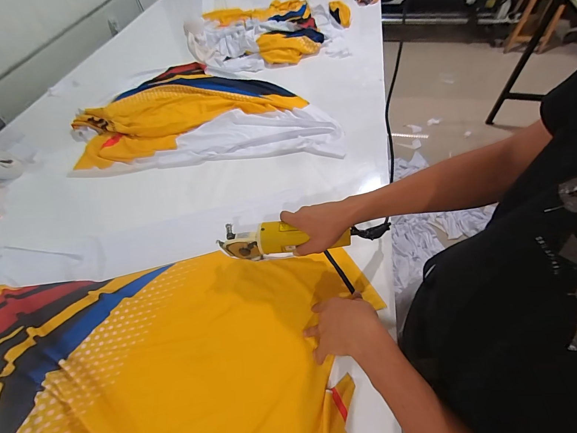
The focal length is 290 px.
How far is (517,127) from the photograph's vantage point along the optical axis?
2.14 metres

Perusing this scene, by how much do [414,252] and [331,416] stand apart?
1229 mm

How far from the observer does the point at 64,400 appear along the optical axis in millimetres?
464

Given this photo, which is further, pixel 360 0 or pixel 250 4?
pixel 250 4

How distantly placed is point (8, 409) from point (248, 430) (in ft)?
1.27

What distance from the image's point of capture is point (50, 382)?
47.9 cm

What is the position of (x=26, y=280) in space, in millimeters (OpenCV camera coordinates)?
(-558, 136, 622)

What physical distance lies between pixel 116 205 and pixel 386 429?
797 mm

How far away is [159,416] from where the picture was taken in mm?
456

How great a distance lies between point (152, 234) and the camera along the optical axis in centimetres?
65.7

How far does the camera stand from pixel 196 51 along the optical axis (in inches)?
48.04

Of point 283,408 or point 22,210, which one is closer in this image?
point 283,408

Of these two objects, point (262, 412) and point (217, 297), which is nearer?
point (262, 412)

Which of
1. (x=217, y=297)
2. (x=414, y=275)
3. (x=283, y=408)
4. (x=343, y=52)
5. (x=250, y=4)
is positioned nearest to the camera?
(x=283, y=408)

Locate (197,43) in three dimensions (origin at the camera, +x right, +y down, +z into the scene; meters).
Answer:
(-0.391, -0.745, 1.265)

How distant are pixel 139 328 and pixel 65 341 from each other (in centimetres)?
13.4

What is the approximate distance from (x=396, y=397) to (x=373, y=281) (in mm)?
259

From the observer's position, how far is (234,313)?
543 millimetres

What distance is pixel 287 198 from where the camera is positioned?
0.70 meters

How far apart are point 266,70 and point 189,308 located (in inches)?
35.96

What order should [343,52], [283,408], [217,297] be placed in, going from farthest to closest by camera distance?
[343,52] → [217,297] → [283,408]

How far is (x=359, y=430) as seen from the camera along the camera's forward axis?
16.89 inches

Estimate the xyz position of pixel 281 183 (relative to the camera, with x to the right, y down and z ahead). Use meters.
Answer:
(-0.018, -0.082, 0.732)
